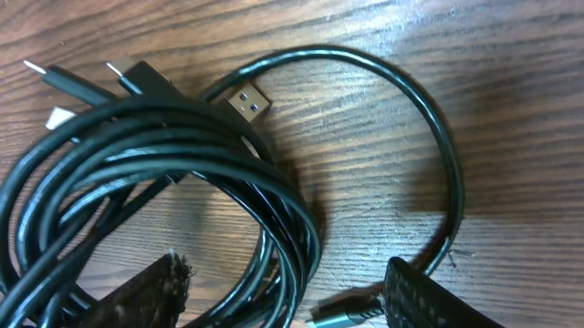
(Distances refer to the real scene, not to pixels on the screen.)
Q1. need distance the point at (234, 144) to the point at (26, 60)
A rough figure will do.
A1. approx. 17 centimeters

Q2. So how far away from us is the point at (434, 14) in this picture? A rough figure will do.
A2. approx. 9 centimeters

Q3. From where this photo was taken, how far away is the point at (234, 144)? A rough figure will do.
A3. approx. 10 centimeters

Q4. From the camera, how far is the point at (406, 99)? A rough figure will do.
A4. approx. 10 centimeters

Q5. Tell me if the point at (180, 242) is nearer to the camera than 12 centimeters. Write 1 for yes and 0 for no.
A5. 0

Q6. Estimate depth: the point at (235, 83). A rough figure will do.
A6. approx. 12 centimeters

